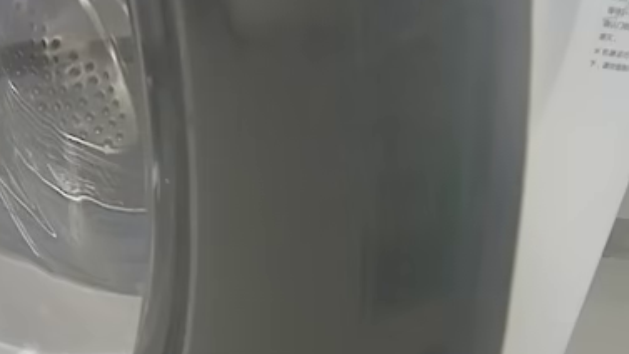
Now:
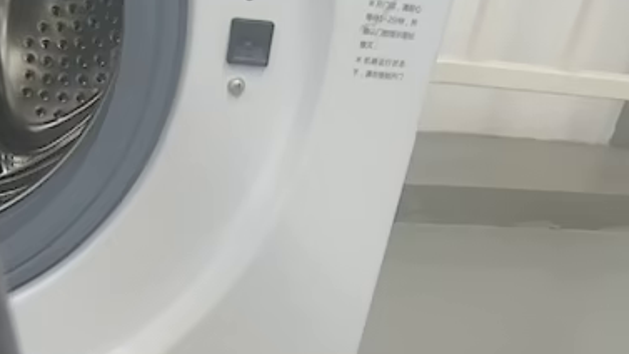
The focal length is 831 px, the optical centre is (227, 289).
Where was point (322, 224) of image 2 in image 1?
[546, 209]
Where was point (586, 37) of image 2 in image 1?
out of view
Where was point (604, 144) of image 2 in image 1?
out of view
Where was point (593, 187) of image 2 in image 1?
out of view
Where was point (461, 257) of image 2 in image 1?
out of view
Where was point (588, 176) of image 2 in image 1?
out of view
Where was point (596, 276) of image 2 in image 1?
out of view
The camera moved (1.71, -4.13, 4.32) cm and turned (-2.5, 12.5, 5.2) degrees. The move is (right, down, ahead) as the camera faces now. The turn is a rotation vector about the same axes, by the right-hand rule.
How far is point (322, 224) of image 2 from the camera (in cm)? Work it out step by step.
Same point in image 1: (546, 209)
Lens distortion: small
With the camera's turn undone = (546, 209) rotated by (2.5, -12.5, -5.2) degrees = (343, 158)
Parallax in y = 158 - 224 = -66 px
Pixels from centre = 158 - 289 = -131 px
Depth = (focal length × move down - pixels from centre × move ahead) / parallax = (831 × (-4.13) - (-131) × 4.32) / (-66) = (-3432.03 - (-565.92)) / (-66) = -2866.11 / (-66) = 43.4 cm
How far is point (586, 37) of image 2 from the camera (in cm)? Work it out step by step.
Same point in image 1: out of view, so can't triangulate
Depth by eye ≈ 134.2 cm
